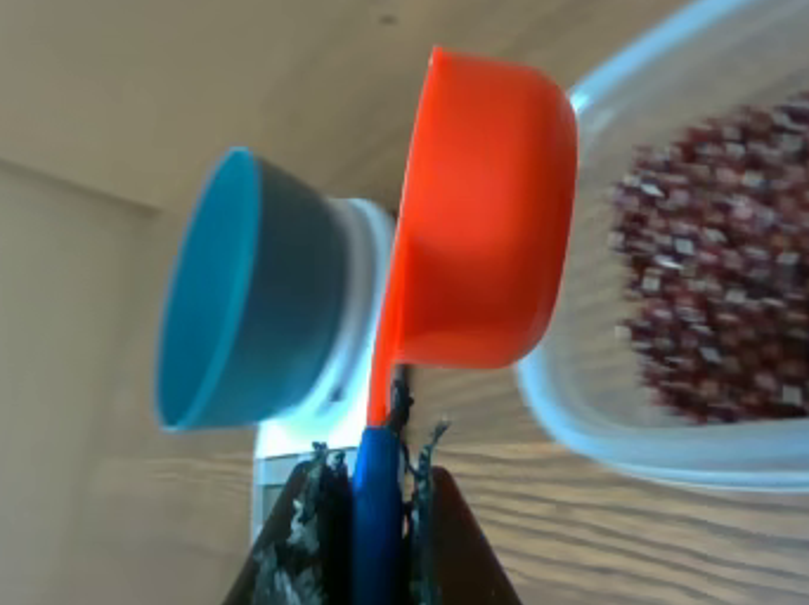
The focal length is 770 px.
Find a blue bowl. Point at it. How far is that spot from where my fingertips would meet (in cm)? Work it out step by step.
Where the fingertips would meet: pixel (396, 505), depth ≈ 9.5 cm
Blue bowl: pixel (259, 272), depth ≈ 37.9 cm
Forward = object depth - fingertip depth = 37.9 - 9.5 = 28.4 cm
Right of the fingertips ≈ -6.8 cm
Down from the fingertips ≈ -1.0 cm
Straight-line distance = √(forward² + right² + down²) = √(28.4² + (-6.8)² + (-1.0)²) = 29.2 cm
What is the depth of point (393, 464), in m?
0.089
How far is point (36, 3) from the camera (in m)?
0.721
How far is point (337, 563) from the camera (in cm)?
6.9
